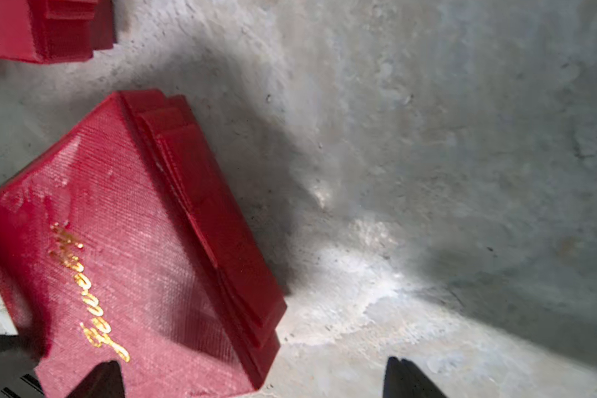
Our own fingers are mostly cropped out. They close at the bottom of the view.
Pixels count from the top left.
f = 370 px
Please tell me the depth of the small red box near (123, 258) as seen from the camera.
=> The distance between the lens and the small red box near (123, 258) is 11.4 cm.
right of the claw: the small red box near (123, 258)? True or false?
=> False.
